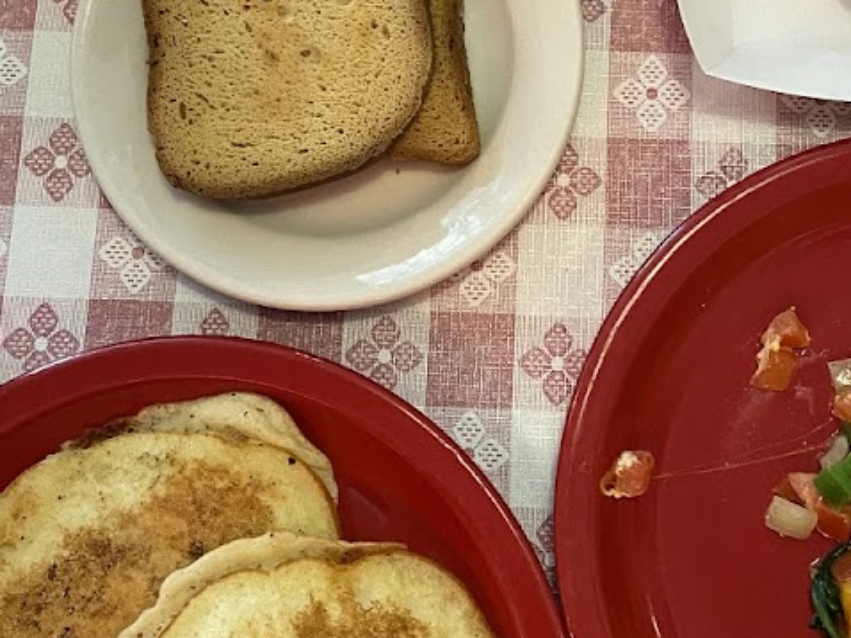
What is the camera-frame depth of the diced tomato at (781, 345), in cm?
59.3
